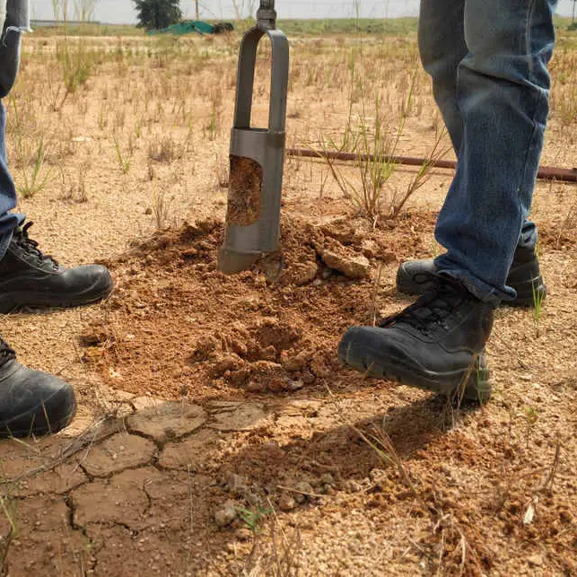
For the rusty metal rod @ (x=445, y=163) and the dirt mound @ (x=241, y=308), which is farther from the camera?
rusty metal rod
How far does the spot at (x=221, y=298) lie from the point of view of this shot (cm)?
170
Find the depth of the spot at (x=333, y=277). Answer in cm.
176
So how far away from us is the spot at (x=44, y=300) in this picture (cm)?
167
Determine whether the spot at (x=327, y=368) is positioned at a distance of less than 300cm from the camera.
yes
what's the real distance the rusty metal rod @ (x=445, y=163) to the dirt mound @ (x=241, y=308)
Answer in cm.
100
